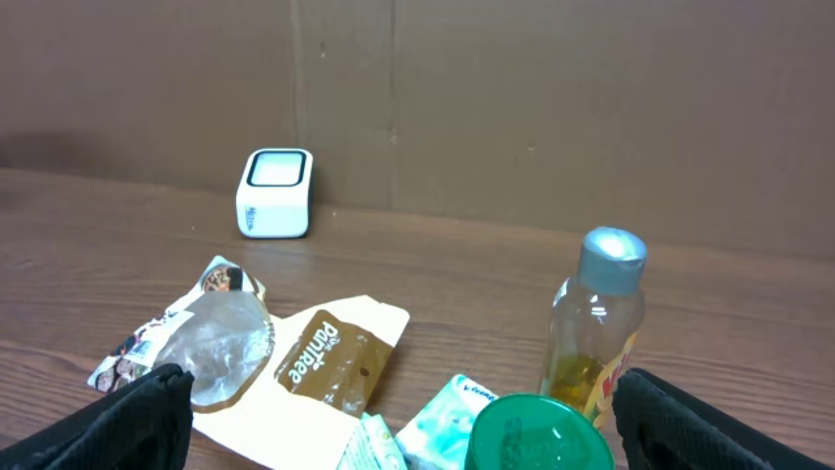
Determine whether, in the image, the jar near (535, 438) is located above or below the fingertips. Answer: The jar near (535, 438) appears below the fingertips in the image.
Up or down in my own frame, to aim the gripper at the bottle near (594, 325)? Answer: Move down.
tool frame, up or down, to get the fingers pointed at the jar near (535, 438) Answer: Move down.
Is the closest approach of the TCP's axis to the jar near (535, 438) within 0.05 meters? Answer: no
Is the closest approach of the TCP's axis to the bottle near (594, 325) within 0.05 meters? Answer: no
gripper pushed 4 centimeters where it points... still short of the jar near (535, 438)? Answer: yes
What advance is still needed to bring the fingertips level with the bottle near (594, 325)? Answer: Around 112 millimeters forward.
